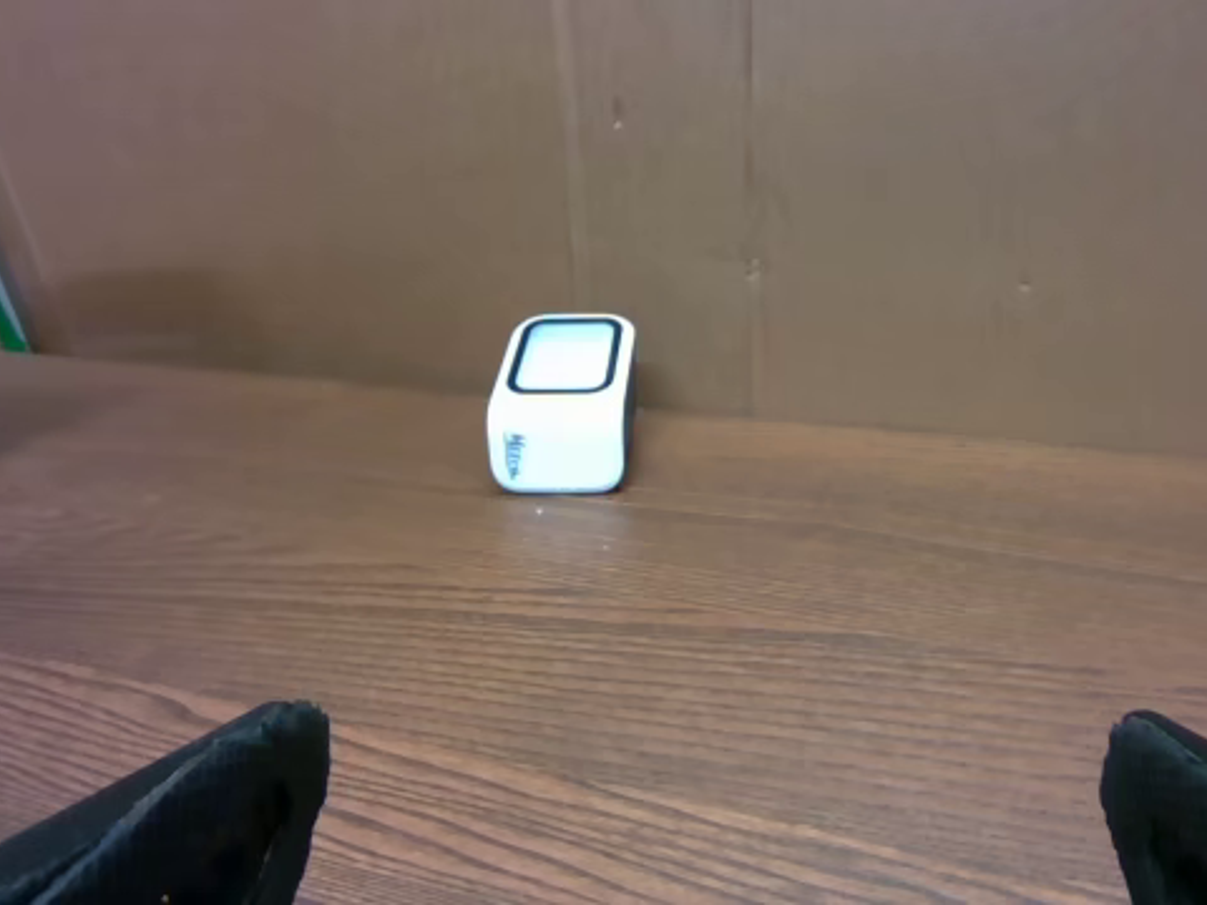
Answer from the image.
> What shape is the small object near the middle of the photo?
It is a block with rounded corners and a sloping top.
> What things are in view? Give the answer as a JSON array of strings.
["small white object with a dark-outlined panel", "brown wood-grain surface", "brown upright panel", "black gripper fingers", "green and white item at the left edge"]
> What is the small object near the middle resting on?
On a brown wood-grain surface
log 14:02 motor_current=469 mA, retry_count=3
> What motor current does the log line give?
469 mA
> What's the grasp width for the small white box at pixel (567, 405)? Use cm.
9 cm.
